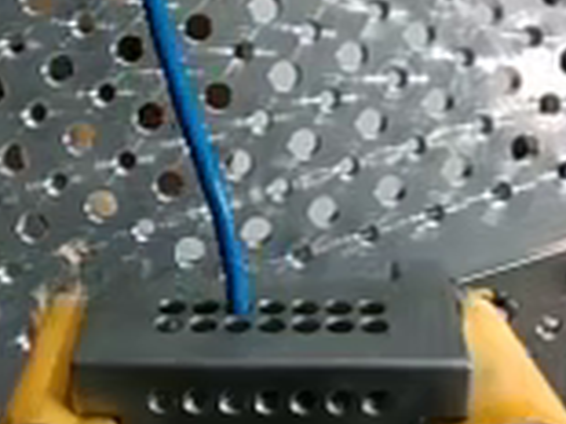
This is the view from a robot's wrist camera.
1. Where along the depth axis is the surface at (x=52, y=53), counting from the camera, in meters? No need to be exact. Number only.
0.30
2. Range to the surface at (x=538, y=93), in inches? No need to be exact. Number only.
12
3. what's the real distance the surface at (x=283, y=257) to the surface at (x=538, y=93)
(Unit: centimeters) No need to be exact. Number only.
9
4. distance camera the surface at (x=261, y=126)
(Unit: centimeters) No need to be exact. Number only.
31
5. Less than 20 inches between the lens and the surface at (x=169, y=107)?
yep
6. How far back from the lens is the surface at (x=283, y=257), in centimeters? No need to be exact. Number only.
31
